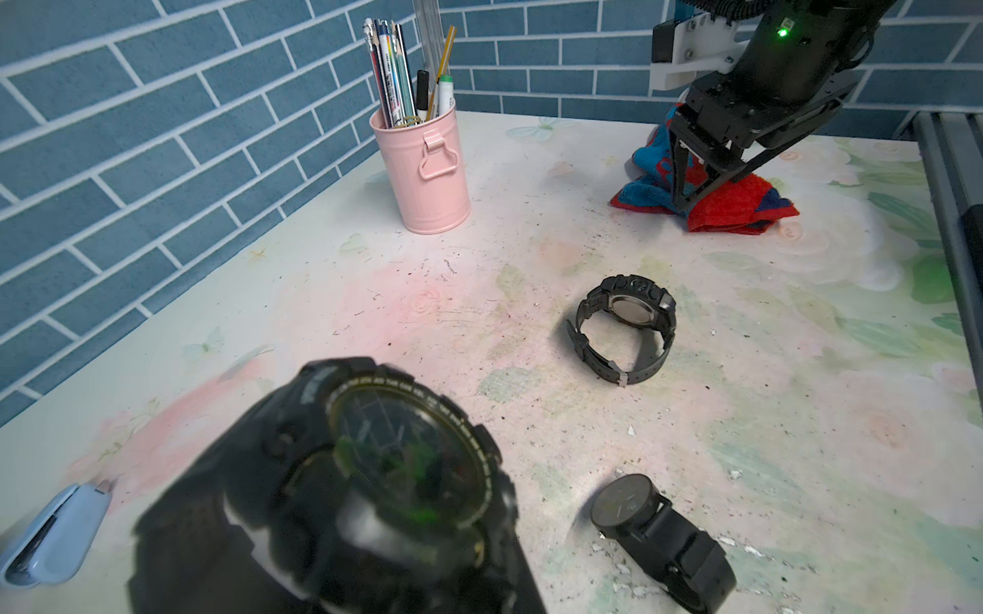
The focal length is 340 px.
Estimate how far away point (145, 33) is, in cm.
36.0
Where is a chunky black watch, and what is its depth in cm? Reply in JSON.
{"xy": [629, 297], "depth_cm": 25.8}
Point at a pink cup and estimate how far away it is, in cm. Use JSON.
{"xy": [421, 150], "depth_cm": 34.8}
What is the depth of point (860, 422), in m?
0.221
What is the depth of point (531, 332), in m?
0.303
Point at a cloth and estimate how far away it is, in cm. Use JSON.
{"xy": [742, 207], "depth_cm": 32.9}
